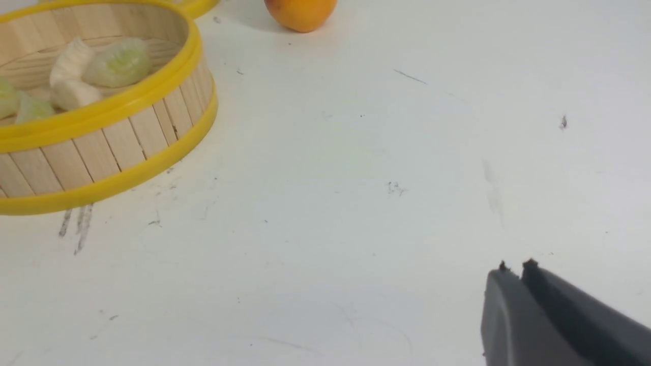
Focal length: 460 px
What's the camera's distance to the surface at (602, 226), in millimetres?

279 millimetres from the camera.

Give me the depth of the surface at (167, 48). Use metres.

That's 0.425 metres.

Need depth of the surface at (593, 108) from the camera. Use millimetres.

It's roughly 368 millimetres from the lens.

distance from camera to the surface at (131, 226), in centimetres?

30.5 centimetres, roughly.

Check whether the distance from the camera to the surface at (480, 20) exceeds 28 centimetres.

yes

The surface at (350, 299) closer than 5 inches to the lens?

no

